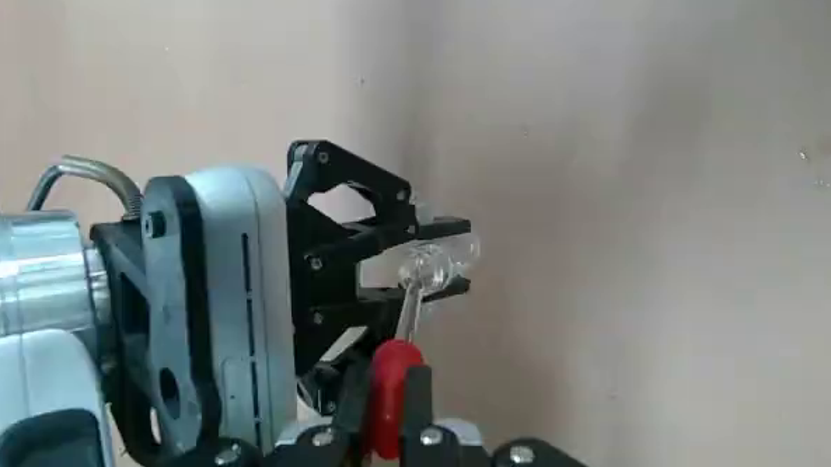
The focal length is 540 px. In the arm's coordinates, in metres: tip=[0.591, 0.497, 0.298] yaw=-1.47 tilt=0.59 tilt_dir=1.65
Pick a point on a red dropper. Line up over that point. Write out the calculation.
Red dropper: pixel (390, 393)
Spot straight below the gripper: (631, 241)
Gap right in the image ≈ 0.009 m (measured parallel to the ground, though from here the point appears left of the landing spot)
Gap up in the image ≈ 0.006 m (measured parallel to the ground, though from here the point appears below the landing spot)
Image right, in the arm's axes = (cos(yaw), sin(yaw)) = (cos(-1.47), sin(-1.47)) = (0.101, -0.995)
Image up, in the arm's axes = (-sin(yaw), cos(yaw)) = (0.995, 0.101)
Move = gap right × image right + gap up × image up = 0.009 × (0.101, -0.995) + 0.006 × (0.995, 0.101) = (0.007, -0.008) m
Target = tip + move = (0.591, 0.497) + (0.007, -0.008) = (0.598, 0.489) m
Length of the move = √(0.007² + (-0.008)²) = 0.011 m
Lined up before the move (within 0.02 m)? 0.011 < 0.02, so yes
